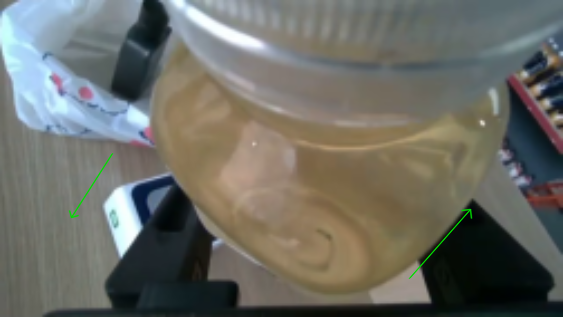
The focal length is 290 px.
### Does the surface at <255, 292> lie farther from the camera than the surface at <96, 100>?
yes

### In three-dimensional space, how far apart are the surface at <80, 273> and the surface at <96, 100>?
17.9 cm

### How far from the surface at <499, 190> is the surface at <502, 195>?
0.5 cm

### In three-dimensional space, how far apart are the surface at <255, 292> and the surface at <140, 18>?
36.6 cm

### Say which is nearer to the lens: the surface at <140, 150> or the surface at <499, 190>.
the surface at <499, 190>

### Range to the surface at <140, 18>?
33.0 cm

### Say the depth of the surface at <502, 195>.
31.1 cm

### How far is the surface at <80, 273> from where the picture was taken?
28.2 cm

